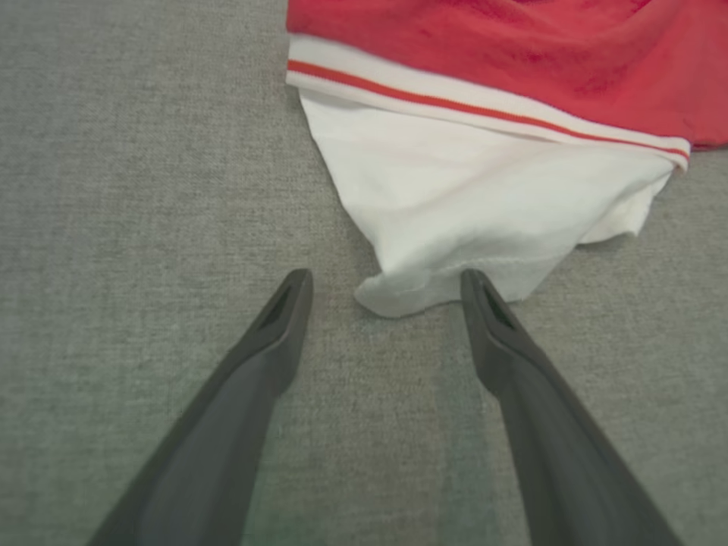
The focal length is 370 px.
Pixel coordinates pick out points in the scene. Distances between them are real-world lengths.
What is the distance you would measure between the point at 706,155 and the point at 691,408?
126 mm

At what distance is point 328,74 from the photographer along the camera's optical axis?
12.0 centimetres

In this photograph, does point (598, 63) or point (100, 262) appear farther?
point (598, 63)

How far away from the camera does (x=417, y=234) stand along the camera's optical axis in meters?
0.095

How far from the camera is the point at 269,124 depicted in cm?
12.3

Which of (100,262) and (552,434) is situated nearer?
(552,434)

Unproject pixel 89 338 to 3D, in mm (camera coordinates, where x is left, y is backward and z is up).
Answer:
(64, -88, -15)

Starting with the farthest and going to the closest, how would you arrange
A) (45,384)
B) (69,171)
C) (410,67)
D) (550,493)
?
(410,67) > (69,171) > (45,384) > (550,493)

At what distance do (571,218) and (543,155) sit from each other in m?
0.028

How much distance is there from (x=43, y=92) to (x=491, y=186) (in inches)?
5.59

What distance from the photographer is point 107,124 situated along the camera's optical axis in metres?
0.113

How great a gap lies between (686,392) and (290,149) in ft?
0.476

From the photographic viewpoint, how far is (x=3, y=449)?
0.077 meters

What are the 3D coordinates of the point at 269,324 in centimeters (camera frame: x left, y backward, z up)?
(2.1, -8.4, -1.2)

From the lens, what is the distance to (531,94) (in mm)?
138

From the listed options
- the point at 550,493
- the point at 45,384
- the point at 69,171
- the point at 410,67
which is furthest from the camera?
the point at 410,67

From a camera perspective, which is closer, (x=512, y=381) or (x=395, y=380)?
(x=512, y=381)

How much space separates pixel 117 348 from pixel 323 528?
0.063m

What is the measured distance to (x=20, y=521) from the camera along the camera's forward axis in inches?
2.91

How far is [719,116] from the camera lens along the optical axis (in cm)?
16.8

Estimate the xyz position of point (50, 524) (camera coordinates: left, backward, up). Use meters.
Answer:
(0.064, -0.075, -0.051)

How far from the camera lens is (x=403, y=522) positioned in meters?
0.086

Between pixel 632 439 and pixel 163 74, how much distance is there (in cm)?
18.6
